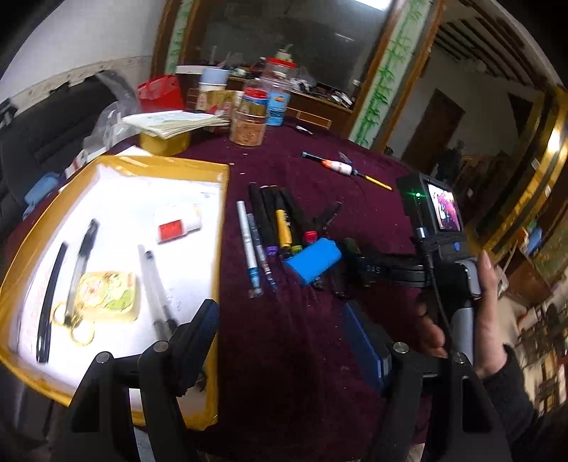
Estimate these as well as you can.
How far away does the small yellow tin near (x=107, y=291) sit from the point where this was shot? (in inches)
5.4 inches.
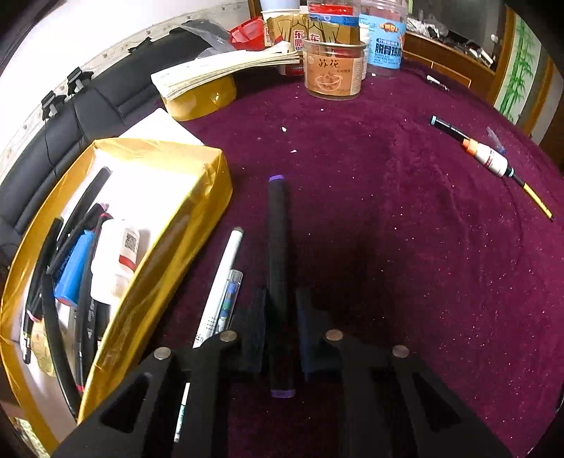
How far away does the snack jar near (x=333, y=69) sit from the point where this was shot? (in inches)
7.6 inches.
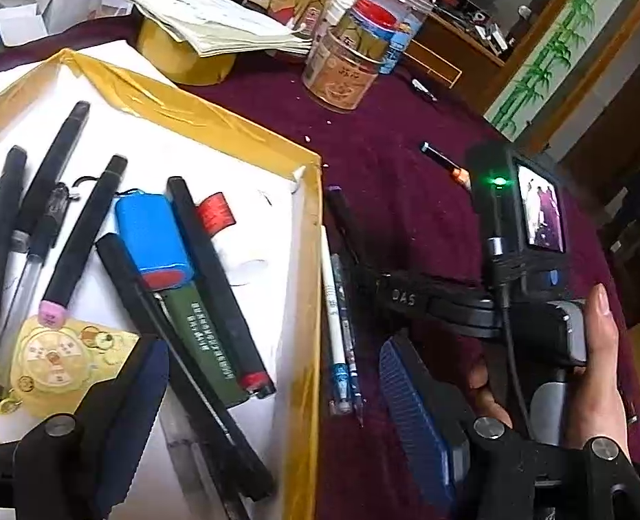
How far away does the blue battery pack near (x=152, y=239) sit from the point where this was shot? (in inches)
8.3 inches.
